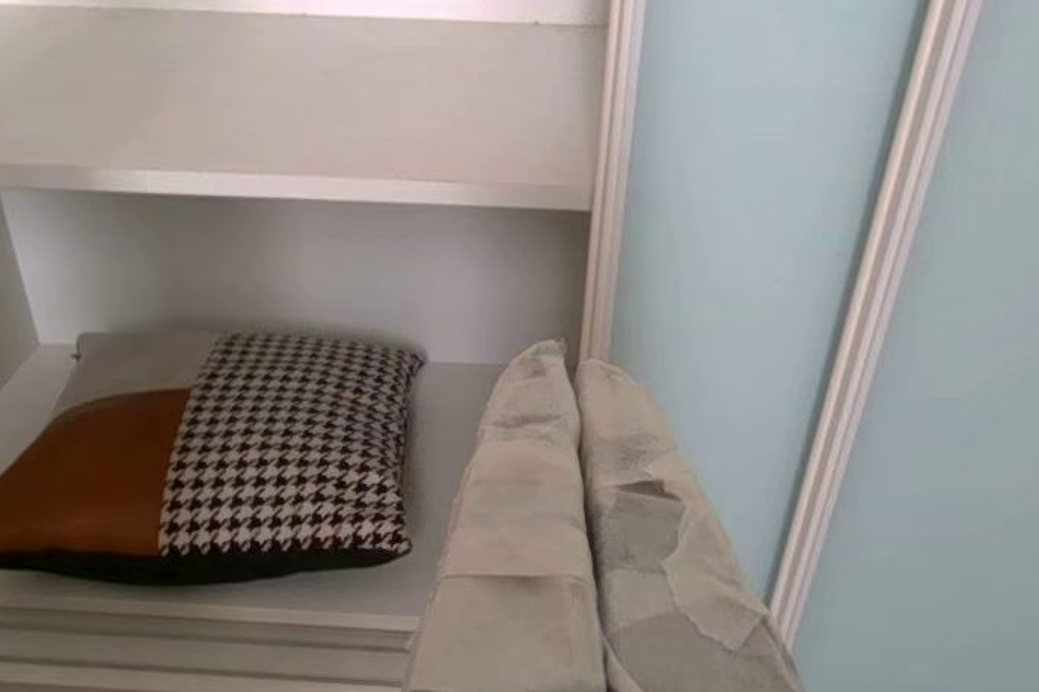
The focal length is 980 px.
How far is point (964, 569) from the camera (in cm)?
78.5
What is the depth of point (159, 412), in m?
1.028
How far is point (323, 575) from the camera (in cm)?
102.4
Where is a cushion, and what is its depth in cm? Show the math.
Position in the image: (208, 466)
Opposite edges: (25, 452), (403, 464)
Apparent size = sqrt((403 - 25)**2 + (464 - 452)**2) = 378 px
Real size ~ 39.1 cm
Depth = focal length * real size / apparent size = 980 * 39.1 / 378 = 101.4 cm
